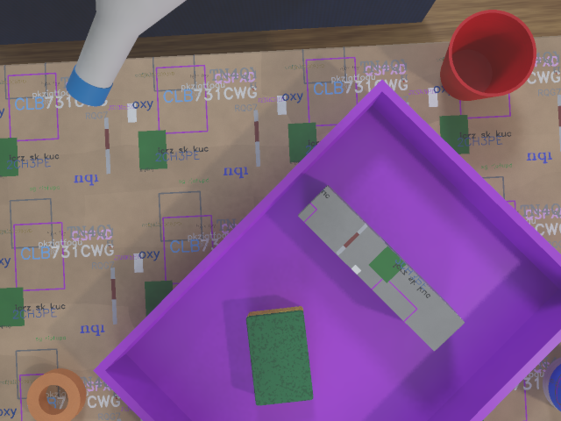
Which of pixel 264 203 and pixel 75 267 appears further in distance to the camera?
pixel 75 267

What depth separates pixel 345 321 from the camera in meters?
0.647

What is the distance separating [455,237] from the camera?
0.646m

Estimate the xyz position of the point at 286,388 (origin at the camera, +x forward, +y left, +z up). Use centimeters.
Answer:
(61.3, -0.6, -18.4)

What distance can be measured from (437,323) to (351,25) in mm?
1058

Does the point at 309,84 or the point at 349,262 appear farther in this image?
the point at 309,84

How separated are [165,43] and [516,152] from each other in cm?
104.0

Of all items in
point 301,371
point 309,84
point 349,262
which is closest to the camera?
point 349,262

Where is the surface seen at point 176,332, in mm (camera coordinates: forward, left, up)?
(650, 114, -134)

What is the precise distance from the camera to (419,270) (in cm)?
64.6

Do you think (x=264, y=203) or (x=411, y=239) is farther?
(x=411, y=239)

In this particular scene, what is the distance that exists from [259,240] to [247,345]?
0.376 feet

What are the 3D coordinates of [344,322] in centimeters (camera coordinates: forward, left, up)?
(64.7, -7.0, -12.2)

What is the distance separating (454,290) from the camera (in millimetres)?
645

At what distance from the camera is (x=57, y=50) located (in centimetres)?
147.0

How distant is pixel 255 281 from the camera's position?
0.650m

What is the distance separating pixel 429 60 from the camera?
2.140 ft

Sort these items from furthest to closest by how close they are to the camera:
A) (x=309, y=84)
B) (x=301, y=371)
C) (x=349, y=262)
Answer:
1. (x=309, y=84)
2. (x=301, y=371)
3. (x=349, y=262)

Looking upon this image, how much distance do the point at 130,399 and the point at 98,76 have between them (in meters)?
0.318

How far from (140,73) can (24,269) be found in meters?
0.253

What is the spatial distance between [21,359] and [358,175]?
16.68 inches

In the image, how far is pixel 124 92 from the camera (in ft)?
2.161

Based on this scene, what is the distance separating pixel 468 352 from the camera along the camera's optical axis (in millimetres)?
644
